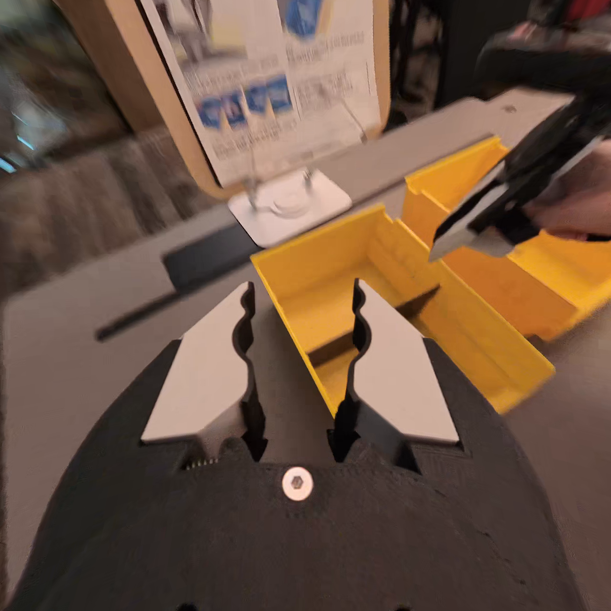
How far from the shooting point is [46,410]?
35.6cm

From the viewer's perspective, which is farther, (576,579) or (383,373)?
(576,579)

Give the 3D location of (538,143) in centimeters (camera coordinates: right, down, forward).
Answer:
(19.1, -13.3, 21.1)

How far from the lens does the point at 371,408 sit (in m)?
0.068

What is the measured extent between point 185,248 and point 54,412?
319 mm

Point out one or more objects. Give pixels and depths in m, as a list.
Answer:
- divided yellow bin [469,344]: 0.326 m
- dark divider [418,302]: 0.347 m

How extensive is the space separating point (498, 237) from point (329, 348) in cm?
21.2

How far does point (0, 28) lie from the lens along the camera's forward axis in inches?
126.39

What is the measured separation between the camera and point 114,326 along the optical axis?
0.419 metres

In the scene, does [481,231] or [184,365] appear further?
[481,231]

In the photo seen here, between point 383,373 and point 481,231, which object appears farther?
point 481,231

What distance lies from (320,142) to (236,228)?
9.03 inches

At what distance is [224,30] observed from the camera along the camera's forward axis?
11.07 inches

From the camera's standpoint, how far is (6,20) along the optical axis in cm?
318.8

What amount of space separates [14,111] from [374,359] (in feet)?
14.579

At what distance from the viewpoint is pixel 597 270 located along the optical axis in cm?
41.2

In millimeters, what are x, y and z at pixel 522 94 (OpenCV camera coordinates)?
(658, -640, 778)

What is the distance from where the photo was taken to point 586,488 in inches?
10.96
